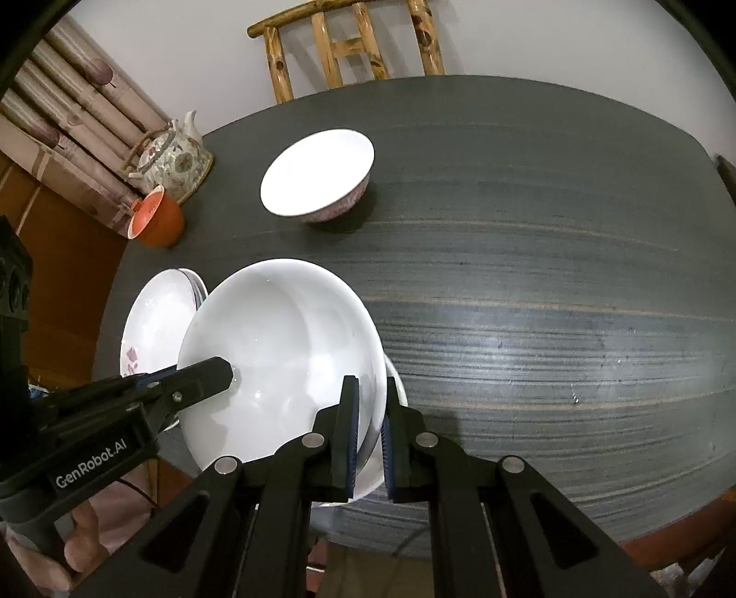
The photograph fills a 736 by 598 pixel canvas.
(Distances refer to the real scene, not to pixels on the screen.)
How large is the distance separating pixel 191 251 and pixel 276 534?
1.190 feet

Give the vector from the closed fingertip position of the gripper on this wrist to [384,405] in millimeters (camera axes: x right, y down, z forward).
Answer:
(4, -5, -38)

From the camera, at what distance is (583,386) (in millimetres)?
159

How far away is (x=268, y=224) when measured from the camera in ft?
0.922

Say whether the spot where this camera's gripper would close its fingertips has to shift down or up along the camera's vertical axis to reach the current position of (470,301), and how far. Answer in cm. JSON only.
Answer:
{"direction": "up", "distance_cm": 4.4}

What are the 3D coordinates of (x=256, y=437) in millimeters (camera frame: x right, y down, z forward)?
(-60, 66, 133)

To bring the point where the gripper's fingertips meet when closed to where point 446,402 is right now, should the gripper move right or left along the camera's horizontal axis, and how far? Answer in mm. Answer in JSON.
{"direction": "right", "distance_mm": 51}

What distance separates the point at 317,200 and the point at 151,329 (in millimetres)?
243

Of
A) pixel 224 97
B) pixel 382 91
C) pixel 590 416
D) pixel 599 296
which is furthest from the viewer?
pixel 224 97

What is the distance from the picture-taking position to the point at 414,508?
0.165 metres

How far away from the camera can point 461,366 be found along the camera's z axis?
189 mm

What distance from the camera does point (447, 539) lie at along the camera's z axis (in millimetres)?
42

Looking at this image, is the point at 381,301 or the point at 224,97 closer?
the point at 381,301

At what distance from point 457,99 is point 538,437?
1.243 feet

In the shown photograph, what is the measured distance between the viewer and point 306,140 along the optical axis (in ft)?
0.800

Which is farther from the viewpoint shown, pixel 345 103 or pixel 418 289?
pixel 345 103

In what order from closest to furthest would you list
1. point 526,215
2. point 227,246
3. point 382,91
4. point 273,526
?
point 273,526 → point 526,215 → point 227,246 → point 382,91

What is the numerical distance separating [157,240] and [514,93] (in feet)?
1.718

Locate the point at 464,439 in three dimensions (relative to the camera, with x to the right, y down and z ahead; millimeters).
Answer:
(64, 86, 173)

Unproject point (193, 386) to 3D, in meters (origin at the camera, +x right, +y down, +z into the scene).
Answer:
(-0.082, 0.035, 0.112)

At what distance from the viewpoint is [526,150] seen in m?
0.230

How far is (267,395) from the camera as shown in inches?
5.59

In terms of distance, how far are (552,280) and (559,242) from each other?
3.8 centimetres

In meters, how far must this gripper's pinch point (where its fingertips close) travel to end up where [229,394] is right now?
0.077

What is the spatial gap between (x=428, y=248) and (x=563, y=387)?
15.0 centimetres

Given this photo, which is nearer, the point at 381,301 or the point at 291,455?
the point at 291,455

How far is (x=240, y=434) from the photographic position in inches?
5.09
